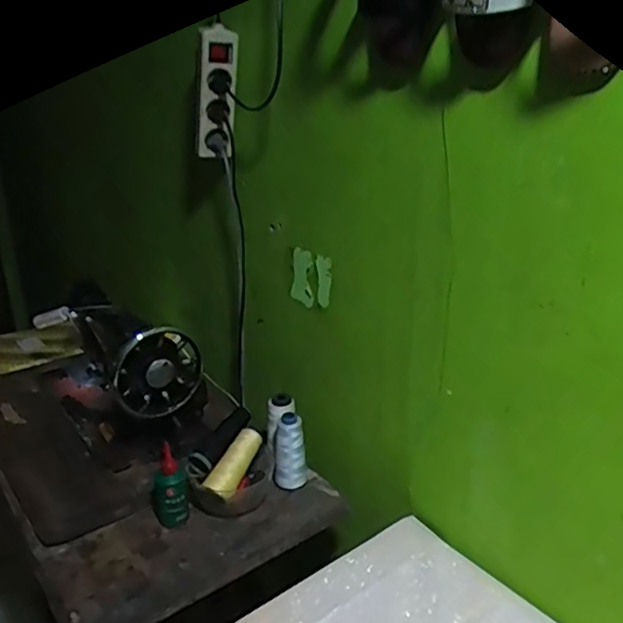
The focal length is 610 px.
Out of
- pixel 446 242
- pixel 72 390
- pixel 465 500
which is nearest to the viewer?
pixel 446 242

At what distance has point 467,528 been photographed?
74.5 cm

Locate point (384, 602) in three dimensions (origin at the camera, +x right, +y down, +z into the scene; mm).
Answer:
(83, 330, 690)

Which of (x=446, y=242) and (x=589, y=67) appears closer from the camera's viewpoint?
(x=589, y=67)

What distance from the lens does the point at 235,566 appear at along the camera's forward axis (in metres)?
0.76

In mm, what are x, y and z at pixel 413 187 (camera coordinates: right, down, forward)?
(112, -136, 665)

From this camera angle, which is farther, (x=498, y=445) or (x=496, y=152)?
(x=498, y=445)

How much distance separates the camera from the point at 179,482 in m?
0.80

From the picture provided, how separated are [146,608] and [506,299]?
1.747 ft

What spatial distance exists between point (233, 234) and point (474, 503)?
0.50 m

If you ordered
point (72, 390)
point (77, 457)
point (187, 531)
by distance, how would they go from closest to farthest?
point (187, 531) < point (77, 457) < point (72, 390)

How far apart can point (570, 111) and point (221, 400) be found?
0.68 meters

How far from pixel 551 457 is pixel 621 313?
189mm

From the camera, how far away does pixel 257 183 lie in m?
0.87

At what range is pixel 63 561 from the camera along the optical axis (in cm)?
76.5

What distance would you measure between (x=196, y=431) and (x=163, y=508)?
0.18 metres

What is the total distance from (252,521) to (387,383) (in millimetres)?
262

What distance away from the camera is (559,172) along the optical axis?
1.771ft

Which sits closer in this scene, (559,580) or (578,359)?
(578,359)

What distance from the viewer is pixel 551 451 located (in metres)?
0.64

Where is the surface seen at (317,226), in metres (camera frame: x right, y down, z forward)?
(0.008, -0.115, 0.829)

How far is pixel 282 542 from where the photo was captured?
0.79 meters

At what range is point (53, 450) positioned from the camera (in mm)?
976
